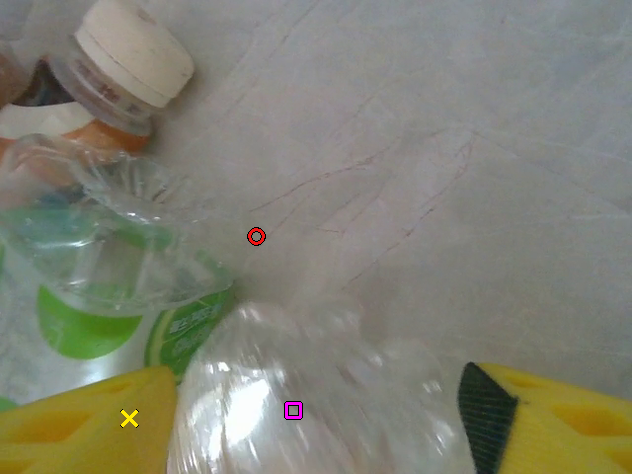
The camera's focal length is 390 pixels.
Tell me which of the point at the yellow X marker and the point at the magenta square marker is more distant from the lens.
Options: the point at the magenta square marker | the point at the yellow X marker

the point at the magenta square marker

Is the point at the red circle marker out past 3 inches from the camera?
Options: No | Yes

Yes

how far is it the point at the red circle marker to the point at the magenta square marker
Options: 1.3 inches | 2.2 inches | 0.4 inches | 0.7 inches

2.2 inches

